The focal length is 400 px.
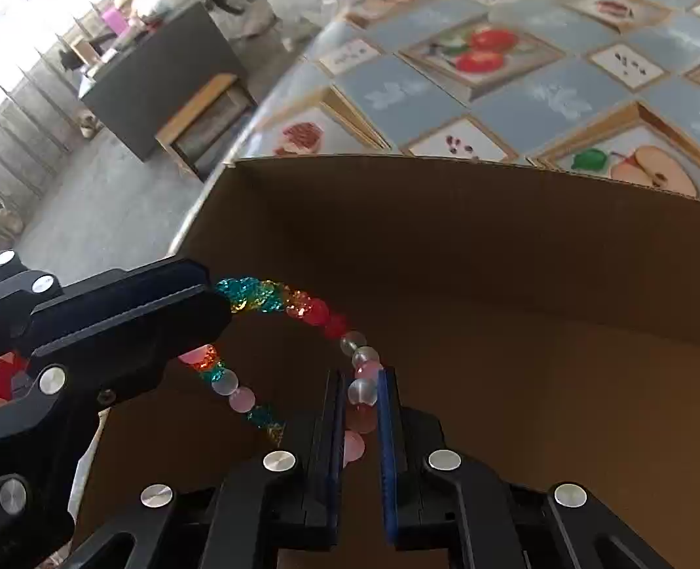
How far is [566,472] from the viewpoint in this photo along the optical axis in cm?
15.4

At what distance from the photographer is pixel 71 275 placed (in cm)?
111.7

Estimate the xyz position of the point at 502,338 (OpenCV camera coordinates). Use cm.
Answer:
(7.6, 2.7, 19.1)

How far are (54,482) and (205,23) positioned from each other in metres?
1.360

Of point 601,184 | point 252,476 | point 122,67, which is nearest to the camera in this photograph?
point 252,476

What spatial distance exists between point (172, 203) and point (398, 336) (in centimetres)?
105.1

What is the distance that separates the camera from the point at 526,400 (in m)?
0.174

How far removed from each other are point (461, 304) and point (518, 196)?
89 millimetres

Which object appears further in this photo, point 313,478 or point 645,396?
point 645,396

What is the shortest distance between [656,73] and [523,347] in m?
0.257

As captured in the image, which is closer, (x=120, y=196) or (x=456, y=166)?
(x=456, y=166)

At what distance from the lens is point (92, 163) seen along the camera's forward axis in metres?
1.477

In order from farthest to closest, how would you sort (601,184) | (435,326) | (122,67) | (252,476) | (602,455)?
1. (122,67)
2. (435,326)
3. (602,455)
4. (601,184)
5. (252,476)

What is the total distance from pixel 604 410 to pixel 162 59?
1.346 m

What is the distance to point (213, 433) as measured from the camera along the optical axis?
0.612 feet

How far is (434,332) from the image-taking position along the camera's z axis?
0.677ft

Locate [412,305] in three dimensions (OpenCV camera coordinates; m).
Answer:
(0.034, 0.011, 0.217)

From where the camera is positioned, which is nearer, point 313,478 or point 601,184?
point 313,478

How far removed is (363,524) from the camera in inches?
7.18

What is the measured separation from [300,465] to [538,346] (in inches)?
5.90

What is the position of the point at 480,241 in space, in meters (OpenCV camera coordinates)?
(0.054, -0.018, 0.160)

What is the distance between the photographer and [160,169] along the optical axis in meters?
1.192

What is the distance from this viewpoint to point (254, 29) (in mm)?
1425
